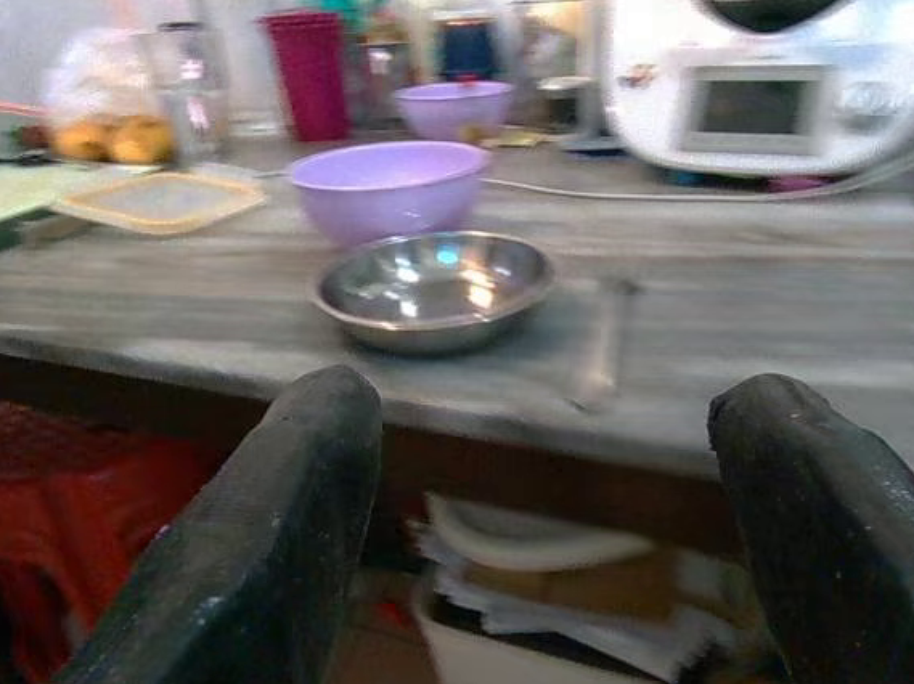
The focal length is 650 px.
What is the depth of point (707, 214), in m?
0.513
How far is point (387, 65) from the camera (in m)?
0.863
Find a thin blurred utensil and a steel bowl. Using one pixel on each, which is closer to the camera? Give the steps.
Thin blurred utensil: at (603, 349), depth: about 32.8 cm
Steel bowl: at (436, 286), depth: about 39.2 cm
Comparison: 32.8 < 39.2
Closer to the camera: thin blurred utensil
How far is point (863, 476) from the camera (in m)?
0.068
